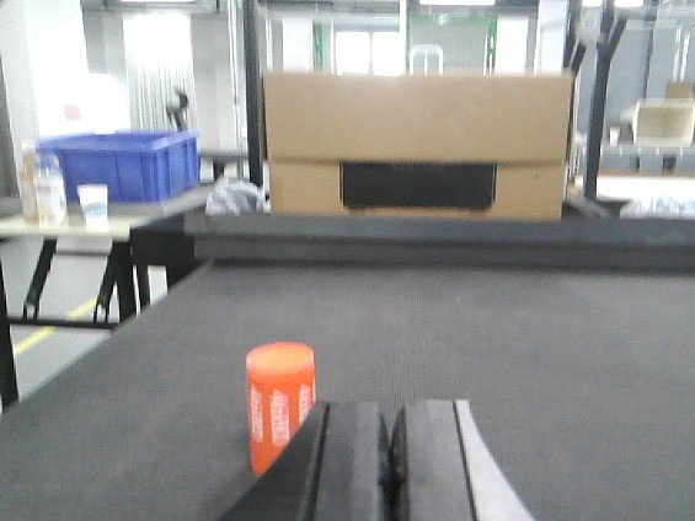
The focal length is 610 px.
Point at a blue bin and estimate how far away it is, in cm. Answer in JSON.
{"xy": [145, 166], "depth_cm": 140.6}
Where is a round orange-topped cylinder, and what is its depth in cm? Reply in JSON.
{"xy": [279, 368], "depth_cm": 39.5}
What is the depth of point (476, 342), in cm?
65.1
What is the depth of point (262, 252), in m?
0.93
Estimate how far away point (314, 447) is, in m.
0.09
